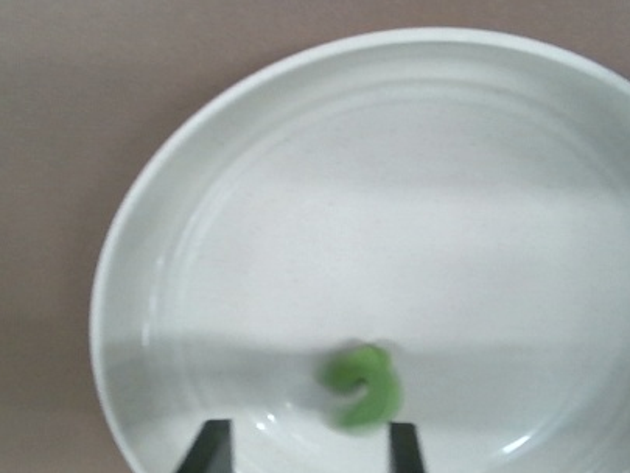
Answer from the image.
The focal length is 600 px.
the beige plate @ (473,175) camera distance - 18 cm
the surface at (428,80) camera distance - 16 cm
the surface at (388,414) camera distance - 21 cm
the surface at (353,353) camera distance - 20 cm
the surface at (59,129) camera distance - 19 cm
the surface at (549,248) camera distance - 18 cm
